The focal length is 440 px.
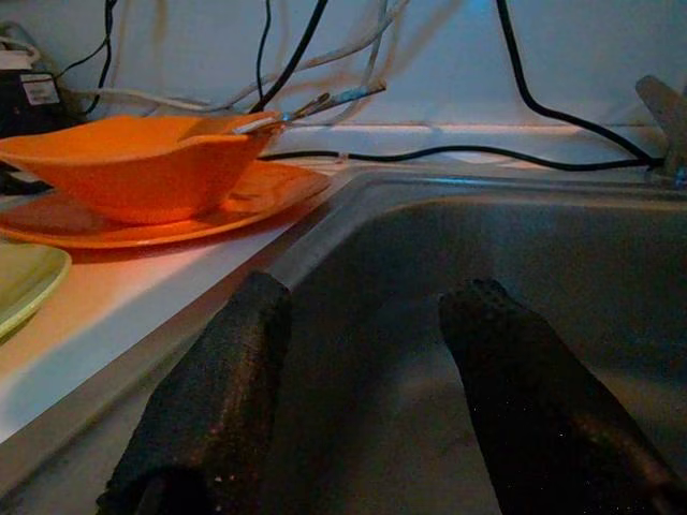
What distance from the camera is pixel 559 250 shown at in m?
0.33

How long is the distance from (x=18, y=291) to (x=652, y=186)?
403mm

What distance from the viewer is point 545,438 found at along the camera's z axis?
65 mm

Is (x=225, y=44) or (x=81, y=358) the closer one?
(x=81, y=358)

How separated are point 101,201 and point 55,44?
0.44 meters

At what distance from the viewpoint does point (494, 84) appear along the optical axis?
0.39 m

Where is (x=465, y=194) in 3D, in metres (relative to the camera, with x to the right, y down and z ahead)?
(0.098, -0.046, 0.341)

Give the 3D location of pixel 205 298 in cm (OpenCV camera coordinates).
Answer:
(-6.3, 2.1, 19.7)

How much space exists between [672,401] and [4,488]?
15.93 inches

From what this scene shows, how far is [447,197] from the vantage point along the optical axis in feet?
1.11

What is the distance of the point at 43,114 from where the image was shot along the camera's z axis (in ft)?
1.69

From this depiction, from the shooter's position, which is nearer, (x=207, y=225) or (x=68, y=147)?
(x=207, y=225)

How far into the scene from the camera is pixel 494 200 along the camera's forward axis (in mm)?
334

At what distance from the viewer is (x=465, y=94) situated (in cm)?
40.3

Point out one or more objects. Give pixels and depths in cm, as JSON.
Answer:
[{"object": "orange dishes", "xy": [139, 162], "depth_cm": 22.6}]

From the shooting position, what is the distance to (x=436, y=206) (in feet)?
1.10

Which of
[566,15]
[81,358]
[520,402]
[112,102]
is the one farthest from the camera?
[112,102]

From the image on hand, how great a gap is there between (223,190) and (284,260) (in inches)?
3.42
